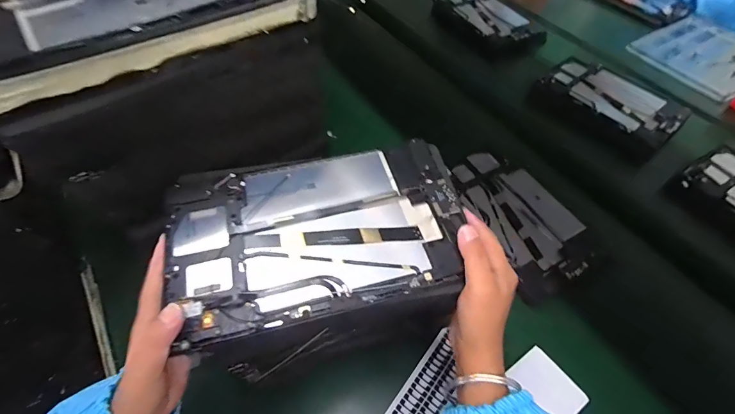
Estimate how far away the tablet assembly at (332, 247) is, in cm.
31.7
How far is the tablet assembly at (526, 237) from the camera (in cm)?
55.2
